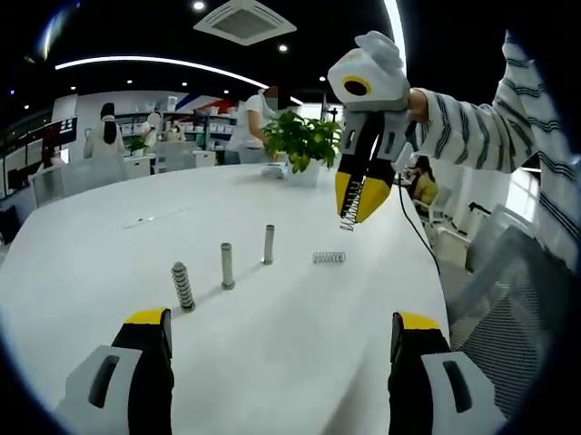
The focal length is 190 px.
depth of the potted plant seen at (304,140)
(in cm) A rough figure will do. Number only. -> 71
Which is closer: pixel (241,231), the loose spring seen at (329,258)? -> loose spring seen at (329,258)
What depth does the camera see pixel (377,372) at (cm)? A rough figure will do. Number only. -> 12
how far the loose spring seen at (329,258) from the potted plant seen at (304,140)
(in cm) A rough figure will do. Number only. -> 56
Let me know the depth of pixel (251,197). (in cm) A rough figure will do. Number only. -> 59
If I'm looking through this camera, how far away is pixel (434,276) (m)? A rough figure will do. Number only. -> 0.27
